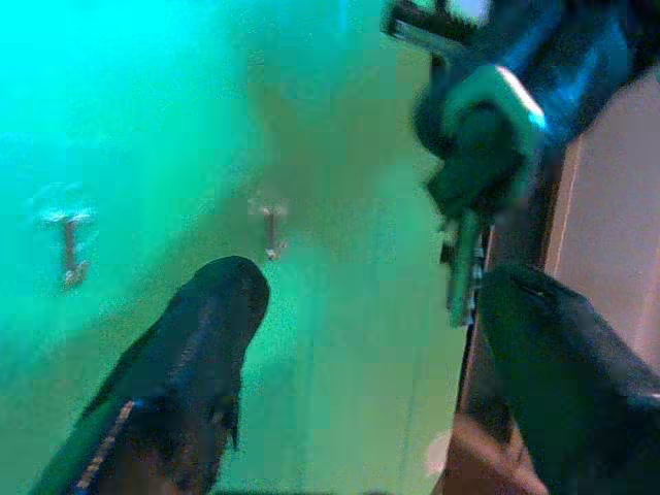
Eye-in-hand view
Which object, the surface at (201, 400) or the surface at (36, 213), has more distance to the camera?
The surface at (36, 213).

Tell me the distance from the camera to the surface at (484, 289).
Around 3.9 inches.

How far is the surface at (226, 288) from me, looking through this camera?
Around 3.3 inches.

From the camera, how far is the surface at (318, 263)?
Around 10.3 inches.

Camera-to-surface at (19, 369) range?
Around 6.3 inches.

Tell me if the surface at (366, 279) is nearer to the camera than 6 inches.
No.

From the surface at (484, 289), how far is the surface at (318, 263)?
Around 6.6 inches.

